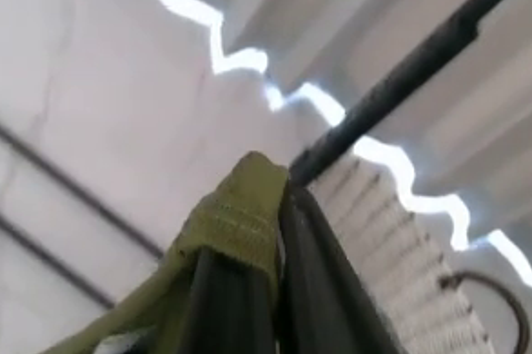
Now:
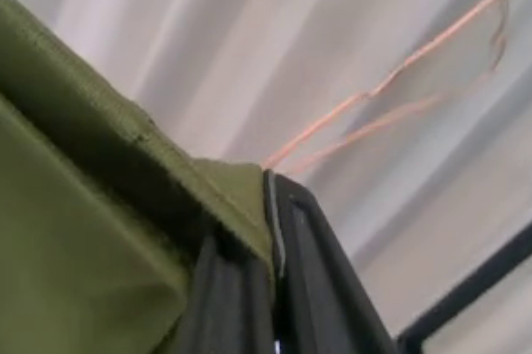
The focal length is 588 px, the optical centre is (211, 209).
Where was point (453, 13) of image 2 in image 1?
out of view
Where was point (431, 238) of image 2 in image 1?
out of view
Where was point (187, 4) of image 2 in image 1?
out of view
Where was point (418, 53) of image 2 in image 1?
out of view
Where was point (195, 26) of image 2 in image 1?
out of view
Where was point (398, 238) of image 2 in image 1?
out of view
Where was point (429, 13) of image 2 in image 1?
out of view
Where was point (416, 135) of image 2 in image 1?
out of view
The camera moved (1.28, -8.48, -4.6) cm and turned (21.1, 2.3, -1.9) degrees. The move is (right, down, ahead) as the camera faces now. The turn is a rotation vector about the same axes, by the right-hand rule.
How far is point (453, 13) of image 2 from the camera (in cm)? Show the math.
In image 1: out of view, so can't triangulate
Depth by eye ≈ 101.4 cm
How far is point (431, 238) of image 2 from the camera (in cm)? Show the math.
In image 1: out of view, so can't triangulate
Depth by eye ≈ 120.1 cm
